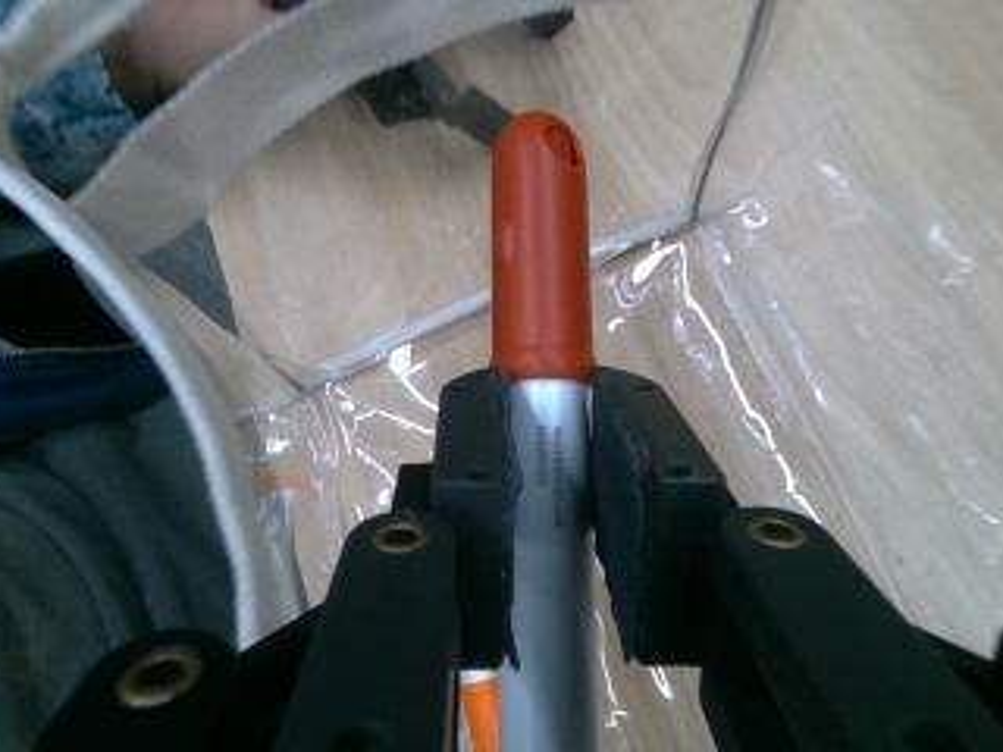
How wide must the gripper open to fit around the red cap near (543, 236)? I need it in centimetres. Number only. 1.8
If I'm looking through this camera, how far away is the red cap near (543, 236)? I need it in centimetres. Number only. 12.5
